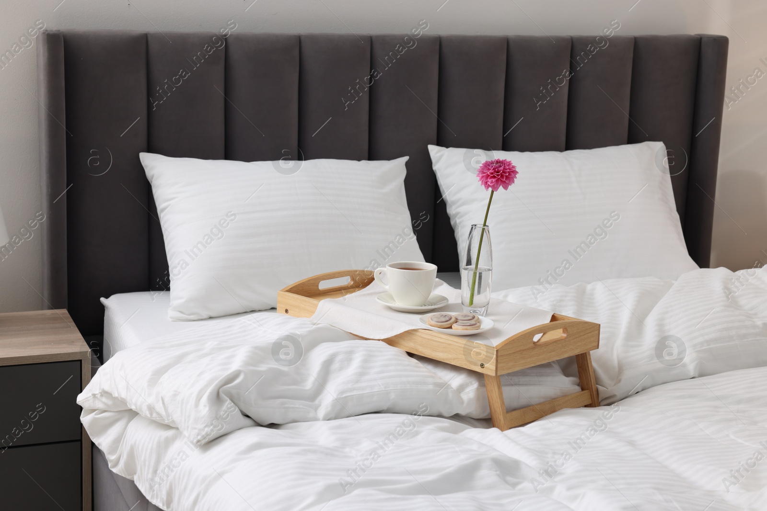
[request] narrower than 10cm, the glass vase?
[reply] Yep.
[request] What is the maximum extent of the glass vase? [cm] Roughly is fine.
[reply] ~15cm.
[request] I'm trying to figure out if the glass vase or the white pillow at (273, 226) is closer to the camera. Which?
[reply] The glass vase.
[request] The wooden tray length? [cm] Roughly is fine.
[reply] ~52cm.
